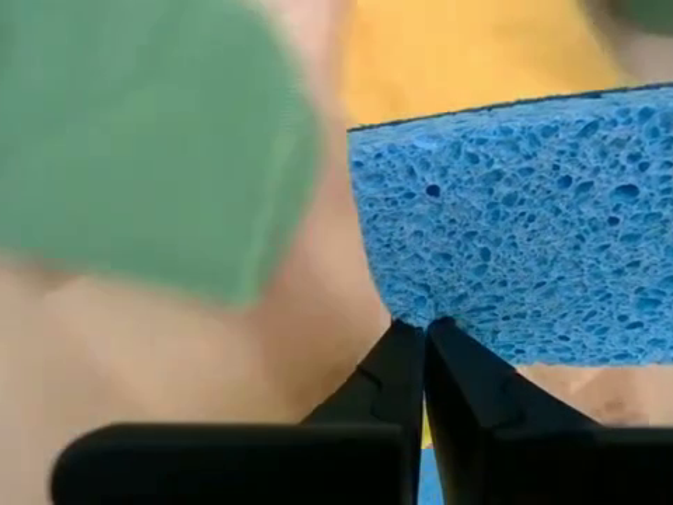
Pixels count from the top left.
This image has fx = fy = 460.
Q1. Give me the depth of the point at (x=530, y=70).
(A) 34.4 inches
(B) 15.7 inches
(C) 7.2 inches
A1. C

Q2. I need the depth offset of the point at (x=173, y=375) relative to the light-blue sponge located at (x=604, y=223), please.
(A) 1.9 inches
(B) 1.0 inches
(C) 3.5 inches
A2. C

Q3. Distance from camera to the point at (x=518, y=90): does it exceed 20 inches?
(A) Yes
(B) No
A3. B

